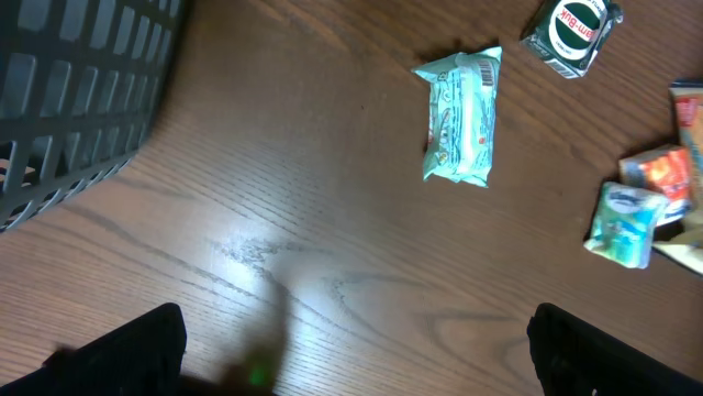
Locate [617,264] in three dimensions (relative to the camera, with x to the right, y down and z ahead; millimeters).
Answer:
(292, 73, 392)

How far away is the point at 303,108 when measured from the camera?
1.082 feet

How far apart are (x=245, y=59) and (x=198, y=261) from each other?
0.199 metres

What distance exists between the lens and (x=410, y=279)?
0.377 meters

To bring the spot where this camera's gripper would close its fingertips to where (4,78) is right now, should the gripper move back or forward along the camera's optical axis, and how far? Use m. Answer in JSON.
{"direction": "forward", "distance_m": 0.035}

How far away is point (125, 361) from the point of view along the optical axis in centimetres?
7.5

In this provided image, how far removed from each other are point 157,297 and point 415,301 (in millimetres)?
267

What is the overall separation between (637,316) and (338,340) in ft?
1.138

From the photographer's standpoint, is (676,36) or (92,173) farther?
(676,36)

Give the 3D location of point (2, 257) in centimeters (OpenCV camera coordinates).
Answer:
(-33.7, 5.6, 33.9)

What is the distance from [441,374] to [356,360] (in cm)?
10.0

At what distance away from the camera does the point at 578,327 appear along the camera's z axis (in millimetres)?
78

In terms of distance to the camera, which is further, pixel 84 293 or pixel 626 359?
pixel 84 293

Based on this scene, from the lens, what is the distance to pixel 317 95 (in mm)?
328

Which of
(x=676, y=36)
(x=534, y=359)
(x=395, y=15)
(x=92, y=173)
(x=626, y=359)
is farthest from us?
(x=676, y=36)

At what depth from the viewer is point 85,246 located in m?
0.343

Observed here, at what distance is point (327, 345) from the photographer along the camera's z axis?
1.268 feet

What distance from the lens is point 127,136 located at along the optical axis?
0.846 feet

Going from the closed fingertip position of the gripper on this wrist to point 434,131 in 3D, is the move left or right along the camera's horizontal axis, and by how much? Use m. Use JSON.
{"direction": "right", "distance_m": 0.074}

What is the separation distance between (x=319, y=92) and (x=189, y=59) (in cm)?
11.7

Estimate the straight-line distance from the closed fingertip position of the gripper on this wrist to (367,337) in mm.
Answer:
315

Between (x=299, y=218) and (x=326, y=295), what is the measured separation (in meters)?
0.088

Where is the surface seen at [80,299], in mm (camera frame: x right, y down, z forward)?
(-275, 101, 354)

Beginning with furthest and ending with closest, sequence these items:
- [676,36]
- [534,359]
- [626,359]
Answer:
[676,36] → [534,359] → [626,359]

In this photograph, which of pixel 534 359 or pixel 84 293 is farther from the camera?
pixel 84 293

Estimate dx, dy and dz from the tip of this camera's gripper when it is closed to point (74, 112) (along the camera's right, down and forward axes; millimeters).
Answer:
(-142, -78, 84)

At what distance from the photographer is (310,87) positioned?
32.6 centimetres
